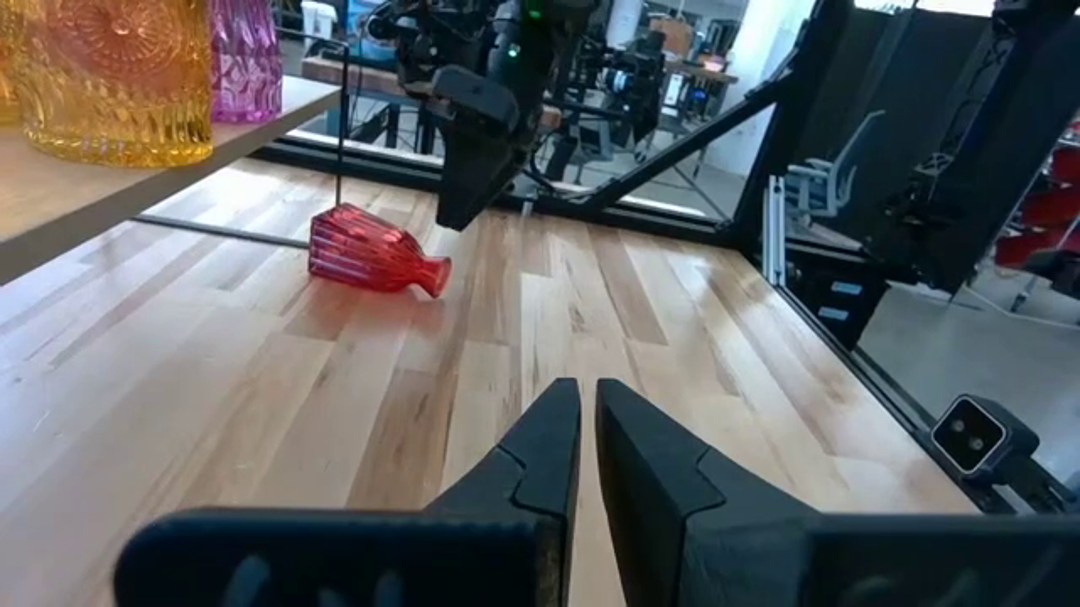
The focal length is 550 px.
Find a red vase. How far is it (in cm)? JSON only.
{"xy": [365, 252], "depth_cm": 44.6}
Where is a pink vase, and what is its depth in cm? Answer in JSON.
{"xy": [245, 68], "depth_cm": 28.1}
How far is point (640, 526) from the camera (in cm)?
7.5
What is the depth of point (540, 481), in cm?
6.5
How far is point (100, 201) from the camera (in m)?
0.175
